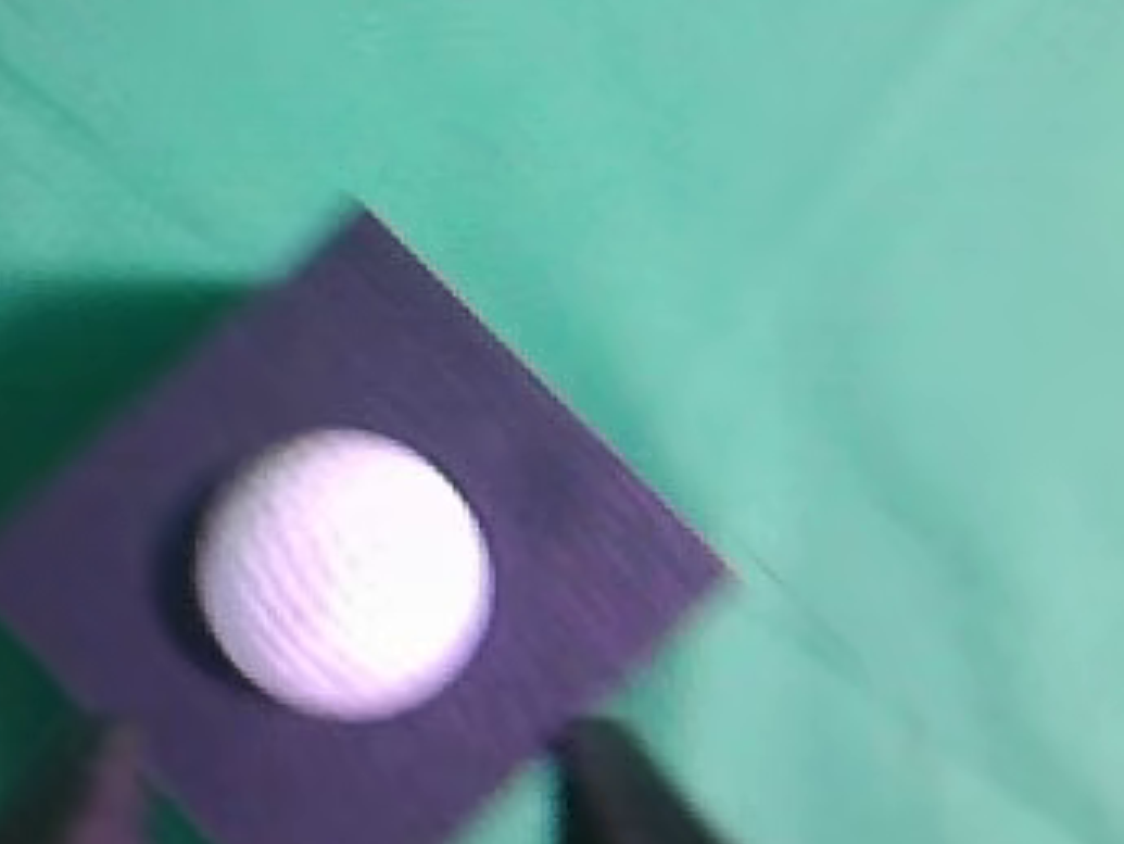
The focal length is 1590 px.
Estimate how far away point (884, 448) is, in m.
0.325
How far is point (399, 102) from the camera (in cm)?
33.3
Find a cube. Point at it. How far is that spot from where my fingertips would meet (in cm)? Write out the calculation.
Where the fingertips would meet: pixel (330, 703), depth: about 12.1 cm
Cube: pixel (578, 562), depth: about 23.8 cm
Ahead = object depth - fingertip depth = 23.8 - 12.1 = 11.7 cm
Right of the fingertips: about 3.6 cm
Down from the fingertips: about 0.3 cm
Total distance = sqrt(ahead^2 + right^2 + down^2) = sqrt(11.7^2 + 3.6^2 + 0.3^2) = 12.2 cm
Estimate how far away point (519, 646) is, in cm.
23.7
